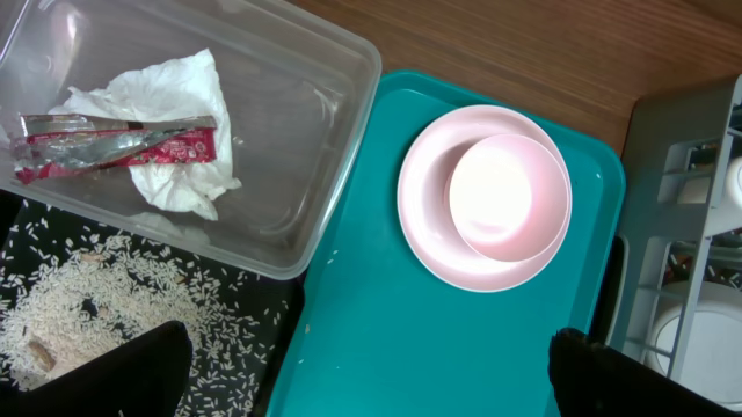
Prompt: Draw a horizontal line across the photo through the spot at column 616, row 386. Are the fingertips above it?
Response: yes

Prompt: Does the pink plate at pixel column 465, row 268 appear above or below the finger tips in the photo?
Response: above

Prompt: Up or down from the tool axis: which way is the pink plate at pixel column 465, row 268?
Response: down

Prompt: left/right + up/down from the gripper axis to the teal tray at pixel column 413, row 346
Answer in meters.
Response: right: 0.042; down: 0.221

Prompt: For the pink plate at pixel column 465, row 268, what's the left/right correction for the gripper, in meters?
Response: right: 0.094

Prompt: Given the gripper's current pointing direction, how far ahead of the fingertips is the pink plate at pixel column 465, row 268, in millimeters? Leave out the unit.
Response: 246

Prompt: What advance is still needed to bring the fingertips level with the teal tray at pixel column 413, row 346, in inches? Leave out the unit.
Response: 8.3

